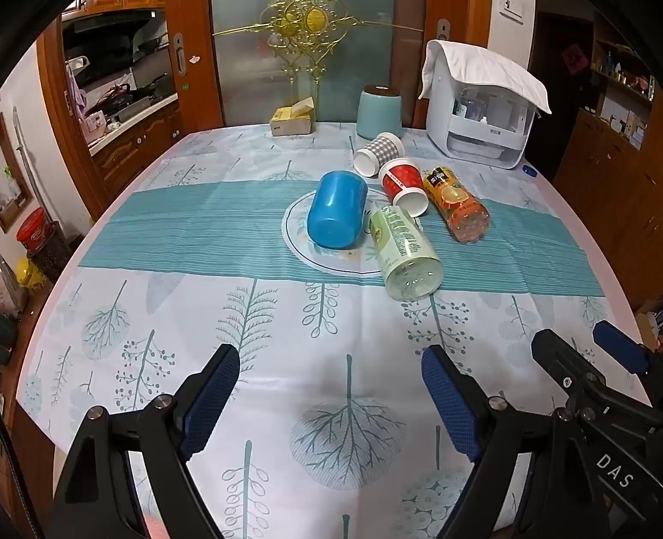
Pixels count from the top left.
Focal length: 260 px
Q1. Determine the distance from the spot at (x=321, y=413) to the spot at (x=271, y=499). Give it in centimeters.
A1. about 9.3cm

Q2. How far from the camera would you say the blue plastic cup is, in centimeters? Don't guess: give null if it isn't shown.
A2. about 31.0cm

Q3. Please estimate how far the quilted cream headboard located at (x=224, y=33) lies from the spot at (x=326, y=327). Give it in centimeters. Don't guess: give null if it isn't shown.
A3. null

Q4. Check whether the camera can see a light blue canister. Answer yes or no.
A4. yes

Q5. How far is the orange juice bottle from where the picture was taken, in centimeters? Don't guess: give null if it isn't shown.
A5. about 33.1cm

